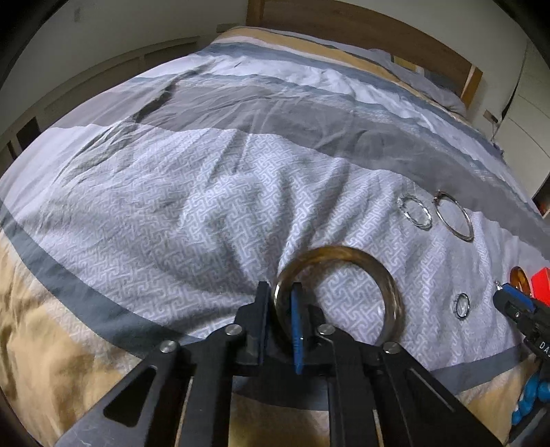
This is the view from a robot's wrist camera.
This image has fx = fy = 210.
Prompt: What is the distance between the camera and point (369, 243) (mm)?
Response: 134 mm.

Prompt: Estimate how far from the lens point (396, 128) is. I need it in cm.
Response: 28.0 cm.

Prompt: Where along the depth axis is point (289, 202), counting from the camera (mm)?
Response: 144 mm.

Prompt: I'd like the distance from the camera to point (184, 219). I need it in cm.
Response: 12.5 cm.

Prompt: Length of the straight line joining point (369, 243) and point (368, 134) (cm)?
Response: 18.2 cm.

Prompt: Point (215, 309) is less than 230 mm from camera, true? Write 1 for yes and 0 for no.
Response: 1

